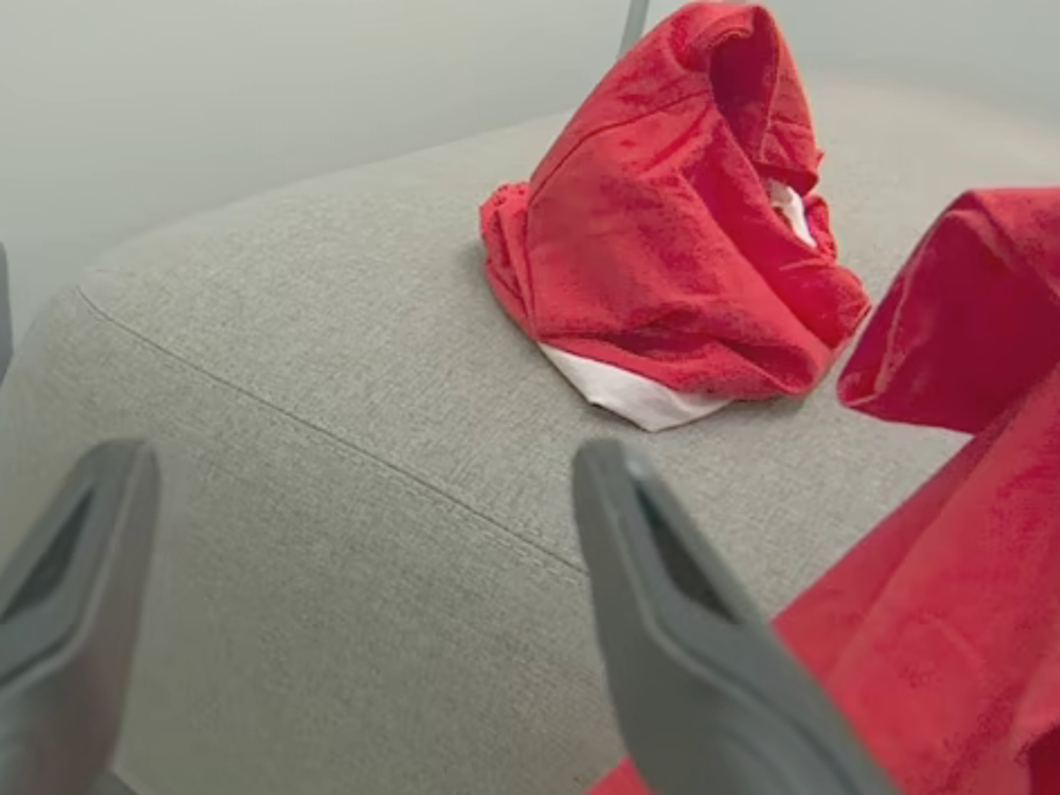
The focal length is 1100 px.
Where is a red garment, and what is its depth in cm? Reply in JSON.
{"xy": [656, 266], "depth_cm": 40.1}
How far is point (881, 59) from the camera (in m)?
1.327
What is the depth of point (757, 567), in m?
0.354
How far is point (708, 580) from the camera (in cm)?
8.3
